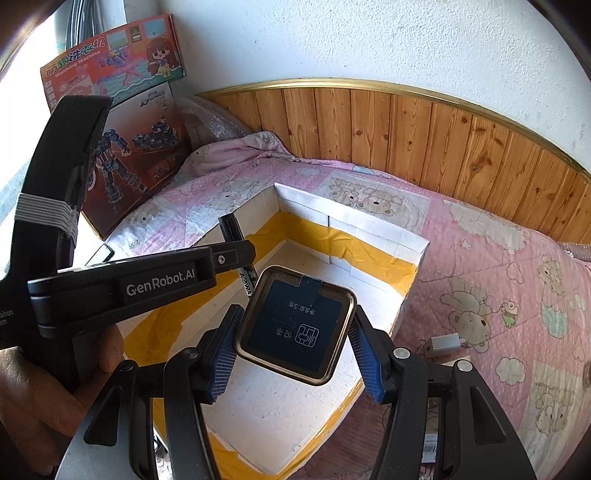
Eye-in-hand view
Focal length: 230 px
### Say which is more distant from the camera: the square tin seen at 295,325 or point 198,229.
point 198,229

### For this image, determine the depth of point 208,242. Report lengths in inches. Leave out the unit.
10.3

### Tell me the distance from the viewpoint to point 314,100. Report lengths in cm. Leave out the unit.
46.7

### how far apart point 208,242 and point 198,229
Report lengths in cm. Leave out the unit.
23.0

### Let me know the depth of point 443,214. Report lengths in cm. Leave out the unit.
40.4

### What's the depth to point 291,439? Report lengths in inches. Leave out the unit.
7.7

